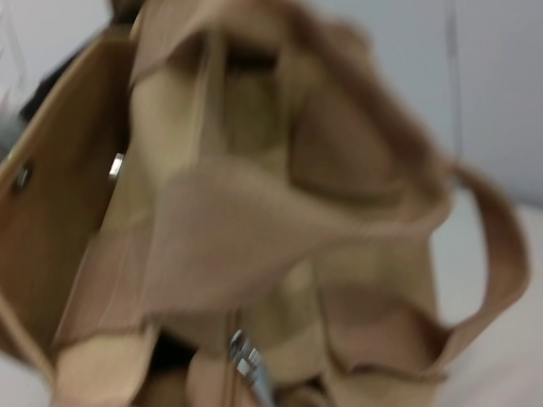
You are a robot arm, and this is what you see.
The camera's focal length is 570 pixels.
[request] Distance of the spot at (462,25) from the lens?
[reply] about 68.7 centimetres
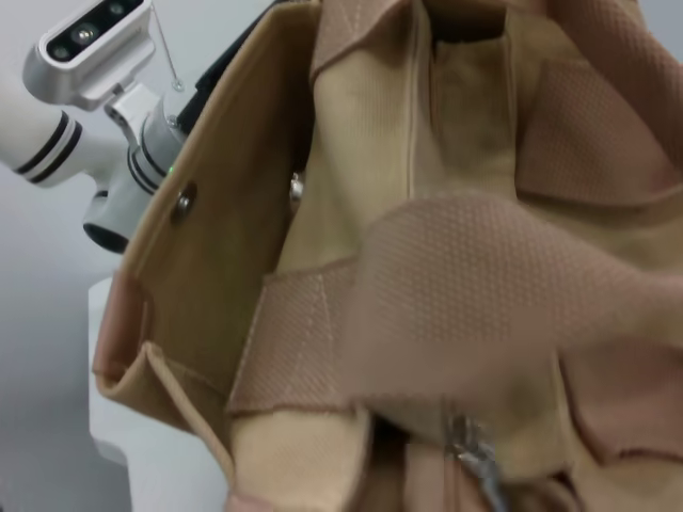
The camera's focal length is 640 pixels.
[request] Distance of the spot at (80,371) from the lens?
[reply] about 85.3 centimetres
